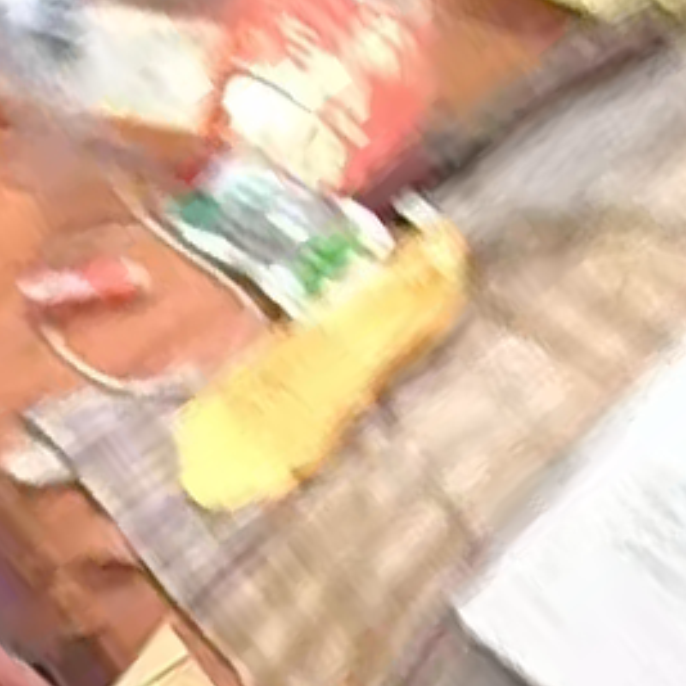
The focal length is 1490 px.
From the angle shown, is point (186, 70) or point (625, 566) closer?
point (625, 566)

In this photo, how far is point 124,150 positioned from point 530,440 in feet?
0.93

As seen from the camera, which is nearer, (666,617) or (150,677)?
(150,677)

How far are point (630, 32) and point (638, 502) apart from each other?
1.035ft

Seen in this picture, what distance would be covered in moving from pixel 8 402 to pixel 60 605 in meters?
0.11

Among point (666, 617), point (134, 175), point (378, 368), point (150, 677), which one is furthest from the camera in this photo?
point (134, 175)

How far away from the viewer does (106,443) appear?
74.9cm

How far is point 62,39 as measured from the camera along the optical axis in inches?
31.95

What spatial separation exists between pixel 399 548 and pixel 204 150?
26.2 centimetres

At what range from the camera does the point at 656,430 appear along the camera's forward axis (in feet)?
2.14

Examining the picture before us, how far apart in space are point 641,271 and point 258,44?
0.994 ft

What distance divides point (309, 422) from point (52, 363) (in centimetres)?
15.1

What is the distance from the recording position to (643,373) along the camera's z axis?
66.7 cm

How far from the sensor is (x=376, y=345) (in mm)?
738

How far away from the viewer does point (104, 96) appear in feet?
2.64

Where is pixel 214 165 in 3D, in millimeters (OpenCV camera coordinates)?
(-71, -99, 826)

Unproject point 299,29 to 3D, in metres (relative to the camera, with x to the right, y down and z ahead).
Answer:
(-0.027, -0.190, 0.901)

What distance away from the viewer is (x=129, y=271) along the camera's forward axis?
2.615ft

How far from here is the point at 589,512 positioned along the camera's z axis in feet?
2.11

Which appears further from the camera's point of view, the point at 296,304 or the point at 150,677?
the point at 296,304

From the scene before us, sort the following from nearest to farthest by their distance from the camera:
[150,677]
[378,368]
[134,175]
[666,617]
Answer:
[150,677]
[666,617]
[378,368]
[134,175]

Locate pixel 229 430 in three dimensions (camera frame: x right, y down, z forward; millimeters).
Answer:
(-56, 43, 740)

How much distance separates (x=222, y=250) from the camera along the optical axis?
2.673ft
